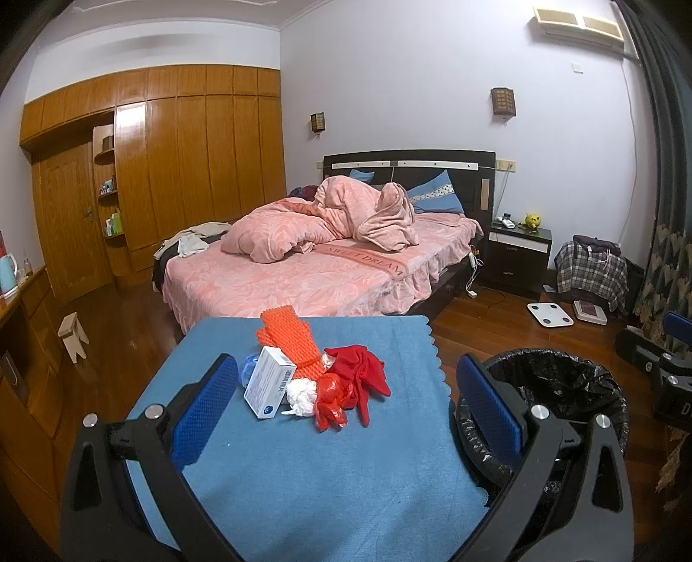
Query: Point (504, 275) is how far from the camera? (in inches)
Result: Close to 67.6 in.
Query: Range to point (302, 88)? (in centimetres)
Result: Its depth is about 282.7 cm.
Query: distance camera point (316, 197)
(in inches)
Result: About 64.5 in from the camera.
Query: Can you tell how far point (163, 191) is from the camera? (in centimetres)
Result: That's 234.5 cm.
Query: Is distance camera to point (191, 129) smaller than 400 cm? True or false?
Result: true
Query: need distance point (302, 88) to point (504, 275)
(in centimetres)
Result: I'd say 330.7 cm.
